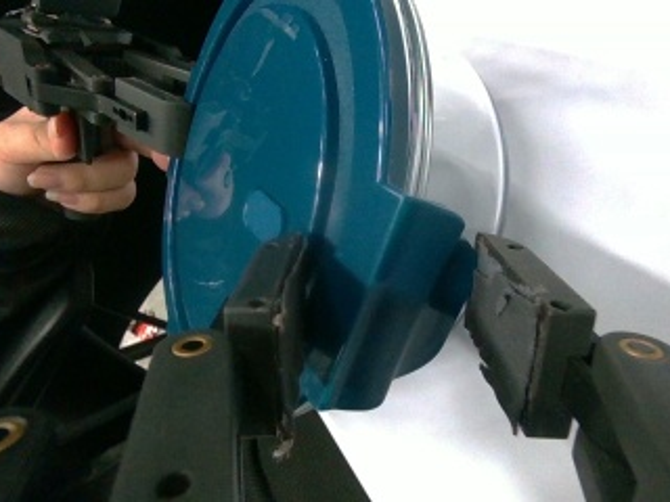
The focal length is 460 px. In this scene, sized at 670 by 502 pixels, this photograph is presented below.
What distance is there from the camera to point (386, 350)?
0.340ft

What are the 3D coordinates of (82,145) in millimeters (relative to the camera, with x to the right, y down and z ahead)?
(-127, -53, 229)

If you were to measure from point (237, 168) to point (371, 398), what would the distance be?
90 millimetres

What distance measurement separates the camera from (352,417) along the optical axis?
176 mm

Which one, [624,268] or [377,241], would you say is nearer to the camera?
[377,241]

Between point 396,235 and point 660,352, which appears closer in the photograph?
point 660,352

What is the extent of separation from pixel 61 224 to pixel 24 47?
0.487 ft

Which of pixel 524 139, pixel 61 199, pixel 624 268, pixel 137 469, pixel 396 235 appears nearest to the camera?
pixel 137 469

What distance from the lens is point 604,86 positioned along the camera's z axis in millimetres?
157

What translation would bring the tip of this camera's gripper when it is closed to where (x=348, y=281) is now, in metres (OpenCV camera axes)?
(-0.008, 0.000, -0.009)

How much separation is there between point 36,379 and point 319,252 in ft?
1.024

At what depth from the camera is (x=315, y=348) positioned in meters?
0.108

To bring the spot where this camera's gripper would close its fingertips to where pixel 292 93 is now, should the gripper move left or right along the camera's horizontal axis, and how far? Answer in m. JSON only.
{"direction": "left", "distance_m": 0.023}

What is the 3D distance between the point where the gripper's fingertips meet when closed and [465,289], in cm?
2.3

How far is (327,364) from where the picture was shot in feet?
0.342

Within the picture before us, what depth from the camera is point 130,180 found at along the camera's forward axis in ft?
0.927

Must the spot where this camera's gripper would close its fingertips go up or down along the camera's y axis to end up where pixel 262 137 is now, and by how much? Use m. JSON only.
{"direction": "up", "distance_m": 0.042}

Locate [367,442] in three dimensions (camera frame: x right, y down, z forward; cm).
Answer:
(1.2, 7.0, 16.7)

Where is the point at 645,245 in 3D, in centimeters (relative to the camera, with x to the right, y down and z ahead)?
(9.0, -0.2, 12.9)

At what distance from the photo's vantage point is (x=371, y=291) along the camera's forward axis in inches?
3.86

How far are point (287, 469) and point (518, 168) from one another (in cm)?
21.4

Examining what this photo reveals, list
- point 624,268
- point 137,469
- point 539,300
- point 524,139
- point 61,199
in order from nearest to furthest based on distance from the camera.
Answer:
point 137,469
point 539,300
point 624,268
point 524,139
point 61,199

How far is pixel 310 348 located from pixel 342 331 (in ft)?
0.037

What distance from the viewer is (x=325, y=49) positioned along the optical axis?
12.1 cm

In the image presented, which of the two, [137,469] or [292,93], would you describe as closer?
[137,469]

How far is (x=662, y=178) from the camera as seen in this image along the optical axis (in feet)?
0.436

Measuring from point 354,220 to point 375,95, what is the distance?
29mm
